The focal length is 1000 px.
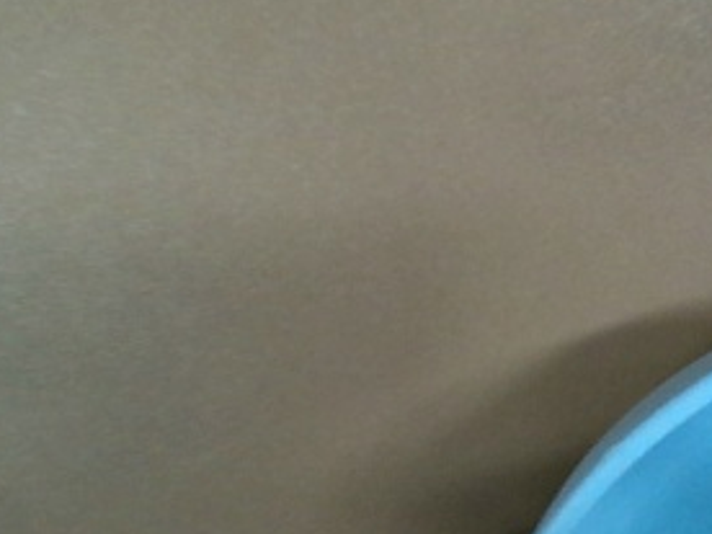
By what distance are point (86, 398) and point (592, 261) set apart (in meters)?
0.092

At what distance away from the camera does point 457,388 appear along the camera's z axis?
0.577 ft

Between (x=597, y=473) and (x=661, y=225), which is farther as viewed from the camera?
(x=661, y=225)

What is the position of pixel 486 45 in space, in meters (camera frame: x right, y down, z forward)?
(0.022, -0.037, 0.167)

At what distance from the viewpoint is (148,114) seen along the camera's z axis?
0.176 metres

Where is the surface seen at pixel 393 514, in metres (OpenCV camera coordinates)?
(0.007, 0.045, 0.181)

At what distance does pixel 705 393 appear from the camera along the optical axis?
0.116 metres

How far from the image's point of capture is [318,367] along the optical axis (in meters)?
0.179

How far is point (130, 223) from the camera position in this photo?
0.590 feet

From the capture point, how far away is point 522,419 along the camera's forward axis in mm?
175

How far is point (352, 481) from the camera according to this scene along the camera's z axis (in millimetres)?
181

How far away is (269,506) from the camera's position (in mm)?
184

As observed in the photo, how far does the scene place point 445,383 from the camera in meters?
0.176

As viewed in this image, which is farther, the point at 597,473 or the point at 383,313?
the point at 383,313

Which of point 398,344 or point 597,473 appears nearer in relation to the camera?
point 597,473

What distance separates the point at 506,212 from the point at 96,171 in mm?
69

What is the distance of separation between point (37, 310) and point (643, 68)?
11.1 cm

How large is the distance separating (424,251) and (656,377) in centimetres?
4.7

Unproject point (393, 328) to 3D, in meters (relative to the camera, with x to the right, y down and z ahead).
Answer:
(0.007, 0.011, 0.176)

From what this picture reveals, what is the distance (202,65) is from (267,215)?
26 millimetres
